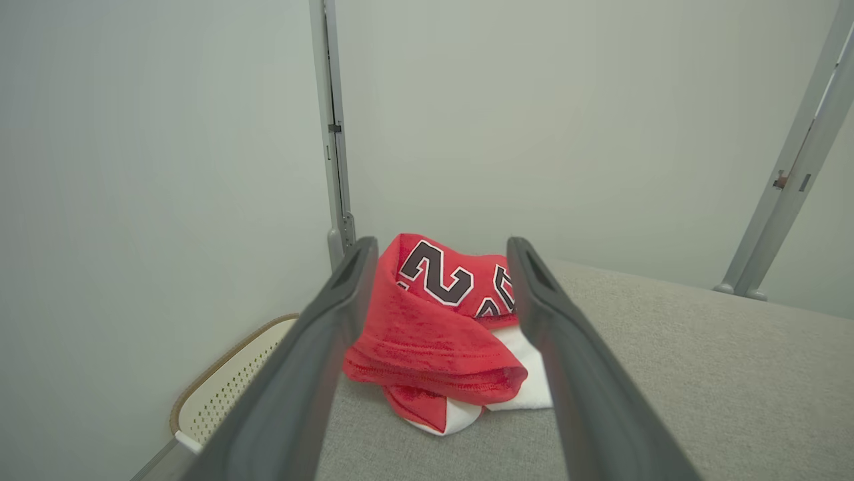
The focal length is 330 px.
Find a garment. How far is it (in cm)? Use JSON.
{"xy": [446, 369], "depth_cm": 25.1}
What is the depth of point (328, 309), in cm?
7.8
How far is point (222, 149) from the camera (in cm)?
52.5
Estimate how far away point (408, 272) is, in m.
0.319
